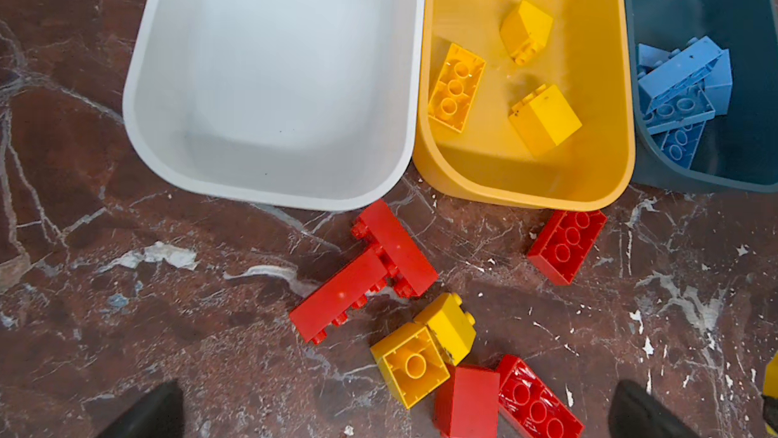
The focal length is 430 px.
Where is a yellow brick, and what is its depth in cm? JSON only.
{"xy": [450, 323], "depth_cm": 27.9}
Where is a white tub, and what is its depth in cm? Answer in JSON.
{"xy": [273, 77], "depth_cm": 31.8}
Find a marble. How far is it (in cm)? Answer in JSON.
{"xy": [11, 281], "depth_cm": 25.0}
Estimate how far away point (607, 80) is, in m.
0.34
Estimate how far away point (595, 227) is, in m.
0.34
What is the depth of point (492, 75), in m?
0.37
